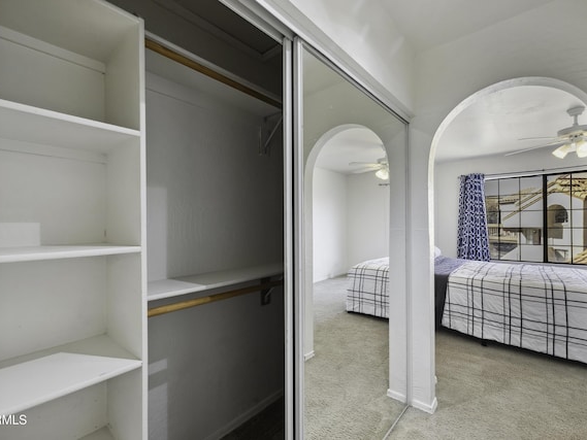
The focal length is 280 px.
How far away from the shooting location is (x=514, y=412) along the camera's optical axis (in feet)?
6.64

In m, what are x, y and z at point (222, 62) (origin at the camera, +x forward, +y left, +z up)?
(1.40, 0.36, 0.79)

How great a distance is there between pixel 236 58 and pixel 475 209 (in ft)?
17.7

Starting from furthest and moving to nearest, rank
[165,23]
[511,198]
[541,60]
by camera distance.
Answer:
[511,198]
[541,60]
[165,23]

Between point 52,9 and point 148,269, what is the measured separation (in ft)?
2.87

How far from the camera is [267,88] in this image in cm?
133

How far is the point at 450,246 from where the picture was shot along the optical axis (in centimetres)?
570

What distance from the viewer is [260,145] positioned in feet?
5.19

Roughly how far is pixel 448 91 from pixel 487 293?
2.22 metres

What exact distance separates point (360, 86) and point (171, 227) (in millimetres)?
1220

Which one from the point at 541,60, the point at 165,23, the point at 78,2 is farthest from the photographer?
the point at 541,60

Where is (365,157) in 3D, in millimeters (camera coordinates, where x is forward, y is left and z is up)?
(1782, -444, 391)

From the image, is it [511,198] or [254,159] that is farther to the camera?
[511,198]

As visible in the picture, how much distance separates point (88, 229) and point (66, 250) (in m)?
0.28

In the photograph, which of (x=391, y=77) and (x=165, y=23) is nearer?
(x=165, y=23)

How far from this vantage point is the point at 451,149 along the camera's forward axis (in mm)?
4775

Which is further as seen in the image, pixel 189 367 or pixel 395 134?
pixel 395 134

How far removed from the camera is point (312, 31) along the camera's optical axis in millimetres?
1113

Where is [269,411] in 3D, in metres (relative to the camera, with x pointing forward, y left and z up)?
(1.48, 0.13, -1.00)

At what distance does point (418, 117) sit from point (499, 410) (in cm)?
212

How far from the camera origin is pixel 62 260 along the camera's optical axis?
880 millimetres

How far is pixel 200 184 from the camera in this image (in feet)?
4.47

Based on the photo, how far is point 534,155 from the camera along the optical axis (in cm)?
494
